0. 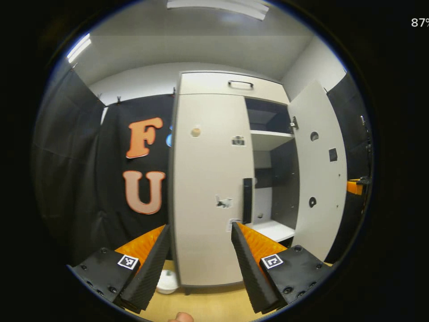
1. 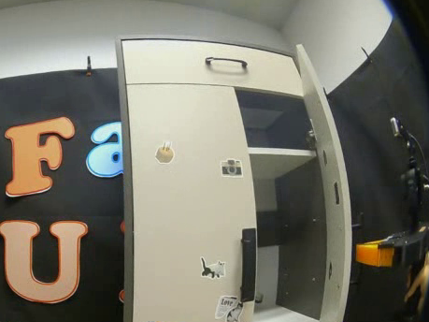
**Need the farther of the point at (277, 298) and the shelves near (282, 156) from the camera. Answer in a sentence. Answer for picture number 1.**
Of the point at (277, 298) and the shelves near (282, 156), the one sitting further away is the point at (277, 298).

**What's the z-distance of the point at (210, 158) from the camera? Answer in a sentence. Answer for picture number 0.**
Relative to the camera, the point at (210, 158) sits at a depth of 44.0 cm.

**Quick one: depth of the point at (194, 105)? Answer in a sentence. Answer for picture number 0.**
The z-distance from the camera to the point at (194, 105) is 49.3 cm.

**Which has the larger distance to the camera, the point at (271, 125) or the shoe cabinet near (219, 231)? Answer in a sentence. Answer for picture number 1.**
In terms of distance to the camera, between the point at (271, 125) and the shoe cabinet near (219, 231) the larger belongs to the point at (271, 125).

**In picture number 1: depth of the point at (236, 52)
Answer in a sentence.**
From the lens, the point at (236, 52) is about 73.8 cm away.

